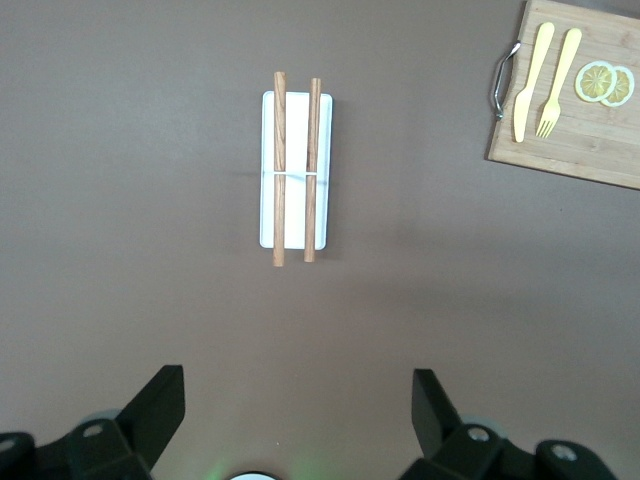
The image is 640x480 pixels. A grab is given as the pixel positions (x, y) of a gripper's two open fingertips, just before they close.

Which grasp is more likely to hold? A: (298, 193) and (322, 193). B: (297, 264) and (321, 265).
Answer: A

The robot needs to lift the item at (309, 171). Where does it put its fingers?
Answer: [[298, 173], [324, 174]]

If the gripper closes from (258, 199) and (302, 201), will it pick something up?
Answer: Yes

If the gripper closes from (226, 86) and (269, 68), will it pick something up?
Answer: No

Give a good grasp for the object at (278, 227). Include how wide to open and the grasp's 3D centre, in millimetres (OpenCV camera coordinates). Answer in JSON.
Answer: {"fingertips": [[268, 172], [295, 173]], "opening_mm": 36, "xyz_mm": [-54, -94, 511]}

